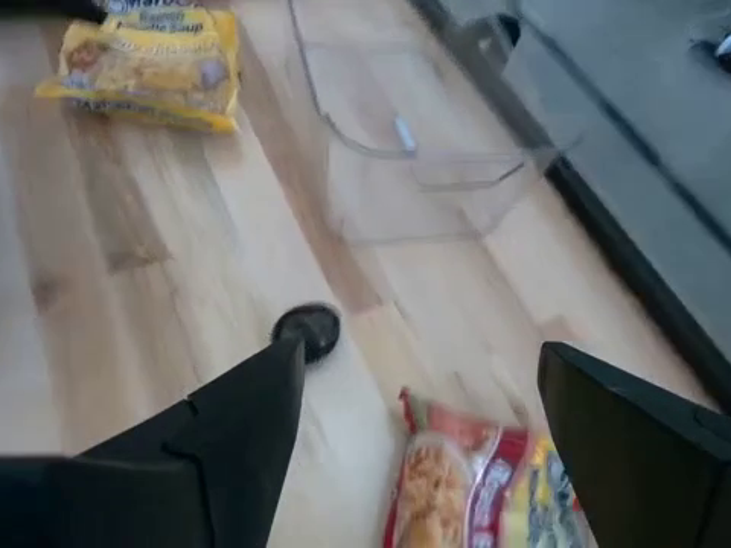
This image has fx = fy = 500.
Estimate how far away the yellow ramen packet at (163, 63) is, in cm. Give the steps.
True size ~ 12.8 cm
Opposite edges: (61, 50), (237, 73)
Size in the image = sqrt((237 - 61)**2 + (73 - 50)**2) = 177 px
Distance = focal length * true size / size in the image = 500 * 12.8 / 177 = 36.2 cm
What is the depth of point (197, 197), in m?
0.363
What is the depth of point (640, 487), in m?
0.072
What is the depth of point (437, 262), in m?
0.377
